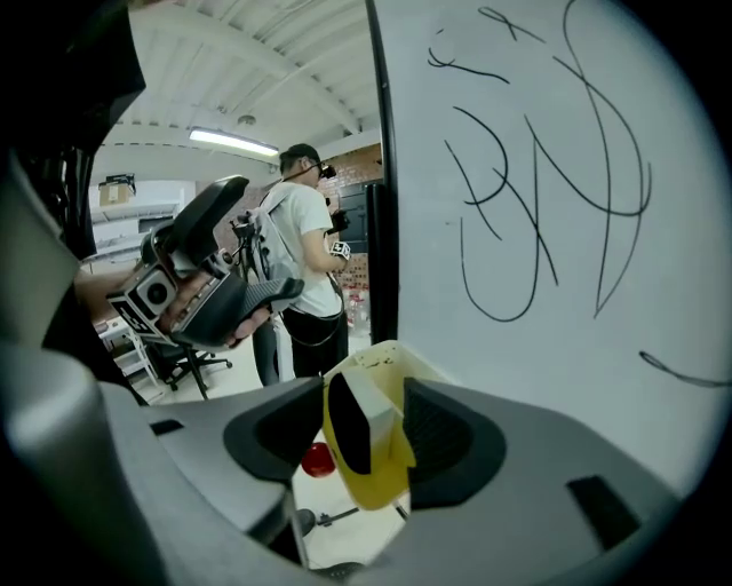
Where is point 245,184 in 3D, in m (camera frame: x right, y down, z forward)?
(-0.092, -0.082, 0.106)

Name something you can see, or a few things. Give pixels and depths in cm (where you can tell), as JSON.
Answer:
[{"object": "eraser", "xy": [368, 414], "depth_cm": 9.4}, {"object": "yellow whiteboard box", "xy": [378, 486]}]

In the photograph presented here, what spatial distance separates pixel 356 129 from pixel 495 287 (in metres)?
2.993

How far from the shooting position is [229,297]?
15.1 cm

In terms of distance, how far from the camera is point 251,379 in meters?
1.623

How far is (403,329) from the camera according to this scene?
0.588ft

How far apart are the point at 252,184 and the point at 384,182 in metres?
3.977

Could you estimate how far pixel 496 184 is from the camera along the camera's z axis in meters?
0.073

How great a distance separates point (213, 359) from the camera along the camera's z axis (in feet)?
5.279

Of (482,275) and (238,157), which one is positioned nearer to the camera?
(482,275)

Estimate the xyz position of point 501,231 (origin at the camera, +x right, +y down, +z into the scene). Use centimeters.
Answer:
(7.7, -3.3, 7.9)

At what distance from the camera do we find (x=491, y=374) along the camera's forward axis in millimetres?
94

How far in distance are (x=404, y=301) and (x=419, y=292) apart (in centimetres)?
2.5

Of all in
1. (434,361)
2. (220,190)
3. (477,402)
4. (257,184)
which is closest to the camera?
(477,402)

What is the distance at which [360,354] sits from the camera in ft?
0.559

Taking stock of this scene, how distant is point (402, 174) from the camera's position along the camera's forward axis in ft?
0.450

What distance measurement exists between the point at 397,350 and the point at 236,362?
95.80 inches

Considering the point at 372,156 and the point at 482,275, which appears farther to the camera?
the point at 372,156
